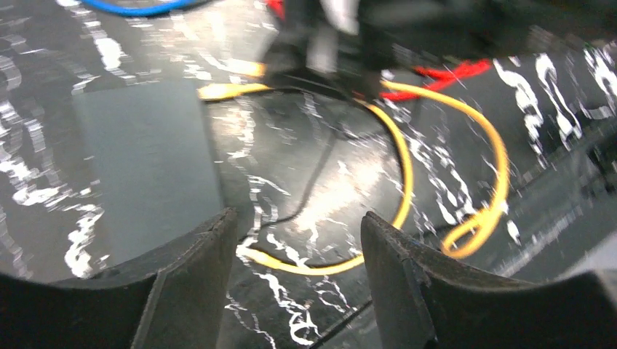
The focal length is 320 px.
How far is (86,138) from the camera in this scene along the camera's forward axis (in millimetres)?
260

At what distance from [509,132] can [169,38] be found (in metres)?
0.370

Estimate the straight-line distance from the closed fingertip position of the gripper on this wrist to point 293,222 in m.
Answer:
0.170

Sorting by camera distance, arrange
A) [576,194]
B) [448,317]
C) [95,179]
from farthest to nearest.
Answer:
[576,194], [95,179], [448,317]

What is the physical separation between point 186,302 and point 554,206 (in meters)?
0.430

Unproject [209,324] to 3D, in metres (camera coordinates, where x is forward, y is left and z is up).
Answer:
(0.108, 0.032, -0.051)

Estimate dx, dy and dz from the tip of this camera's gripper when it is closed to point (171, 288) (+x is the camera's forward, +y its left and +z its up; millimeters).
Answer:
(-73, 30, -9)

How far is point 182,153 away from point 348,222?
173 mm

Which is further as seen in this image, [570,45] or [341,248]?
[341,248]

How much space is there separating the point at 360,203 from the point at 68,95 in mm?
292

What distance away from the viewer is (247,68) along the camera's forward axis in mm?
302

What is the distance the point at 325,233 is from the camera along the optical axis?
323mm

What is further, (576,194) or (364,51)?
(576,194)

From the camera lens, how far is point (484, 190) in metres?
0.349

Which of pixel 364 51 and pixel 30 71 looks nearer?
pixel 364 51

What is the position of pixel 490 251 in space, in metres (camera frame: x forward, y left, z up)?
(0.356, -0.214, -0.085)

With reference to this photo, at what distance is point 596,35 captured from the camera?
126 millimetres

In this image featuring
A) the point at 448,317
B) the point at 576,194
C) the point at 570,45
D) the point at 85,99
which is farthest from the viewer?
the point at 576,194

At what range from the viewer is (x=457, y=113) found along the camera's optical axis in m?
0.339

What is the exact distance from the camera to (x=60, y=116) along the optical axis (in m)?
0.279

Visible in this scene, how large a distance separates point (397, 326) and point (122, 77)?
11.98 inches

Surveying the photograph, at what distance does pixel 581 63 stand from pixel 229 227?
0.447m

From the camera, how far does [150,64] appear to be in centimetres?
28.8

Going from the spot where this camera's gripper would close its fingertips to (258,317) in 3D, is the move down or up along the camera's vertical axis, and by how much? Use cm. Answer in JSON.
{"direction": "down", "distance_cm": 12.3}

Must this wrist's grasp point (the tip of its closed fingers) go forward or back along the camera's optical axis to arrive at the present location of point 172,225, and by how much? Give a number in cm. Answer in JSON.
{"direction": "forward", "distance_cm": 12.5}

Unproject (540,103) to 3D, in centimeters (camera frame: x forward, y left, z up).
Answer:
(35.5, -27.1, 8.4)

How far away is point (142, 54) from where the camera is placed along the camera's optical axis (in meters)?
0.287
